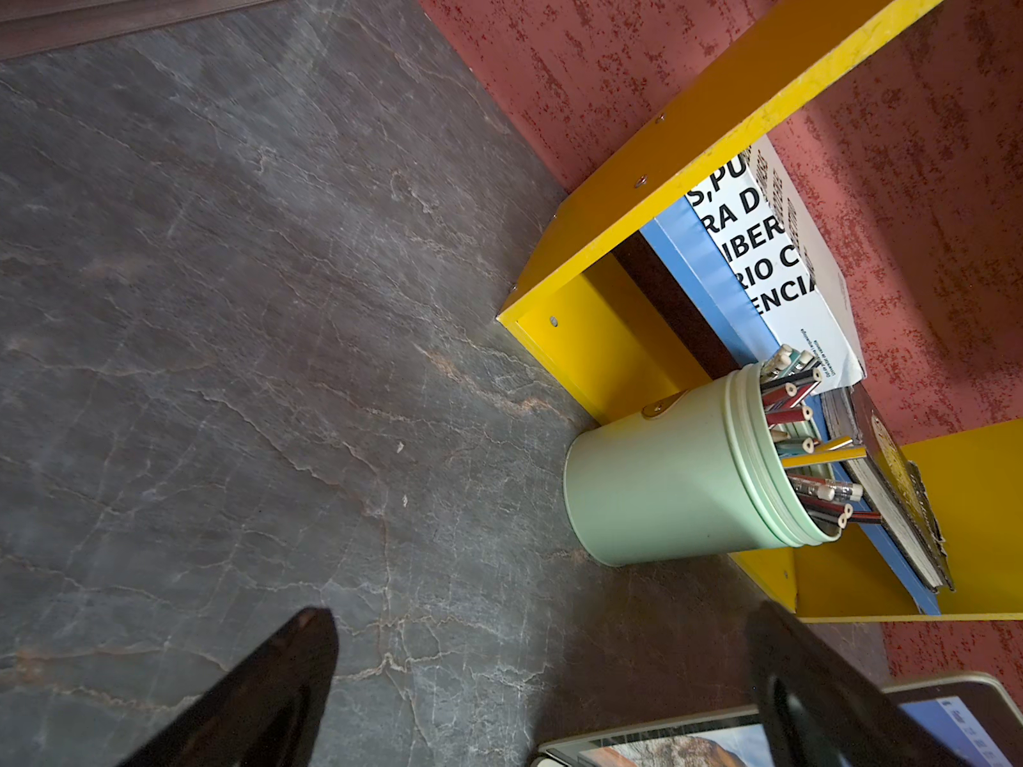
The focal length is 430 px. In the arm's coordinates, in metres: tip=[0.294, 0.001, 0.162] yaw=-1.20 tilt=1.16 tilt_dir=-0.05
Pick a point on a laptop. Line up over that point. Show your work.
Laptop: pixel (963, 707)
Where the gripper would land: (304, 636)
Gap right in the image ≈ 0.133 m
Gap up in the image ≈ -0.020 m
Image right, in the arm's axes = (cos(yaw), sin(yaw)) = (cos(-1.20), sin(-1.20)) = (0.362, -0.932)
Image up, in the arm's axes = (-sin(yaw), cos(yaw)) = (0.932, 0.362)
Move = gap right × image right + gap up × image up = 0.133 × (0.362, -0.932) + (-0.020) × (0.932, 0.362) = (0.030, -0.131) m
New position = tip + move = (0.294, 0.001) + (0.030, -0.131) = (0.324, -0.130) m
Length of the move = √(0.030² + (-0.131)²) = 0.134 m
Lined up to begin with (within 0.02 m)? 0.134 ≥ 0.02, so no
